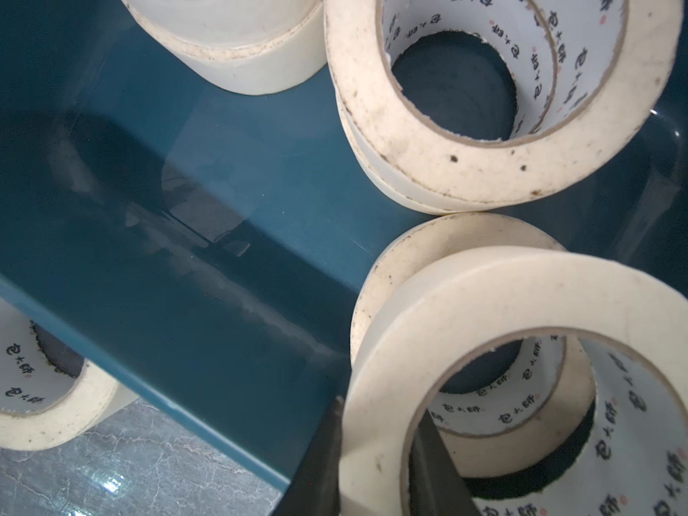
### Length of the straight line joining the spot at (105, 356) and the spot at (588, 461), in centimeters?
It's about 18.9 centimeters.

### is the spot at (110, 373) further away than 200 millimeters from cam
no

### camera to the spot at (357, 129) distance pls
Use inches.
Close to 3.9 inches.

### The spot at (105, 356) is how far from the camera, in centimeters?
It's 12.2 centimeters away.

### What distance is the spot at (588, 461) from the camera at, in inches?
4.1 inches from the camera.

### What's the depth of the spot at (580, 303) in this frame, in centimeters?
Approximately 7.4 centimeters.

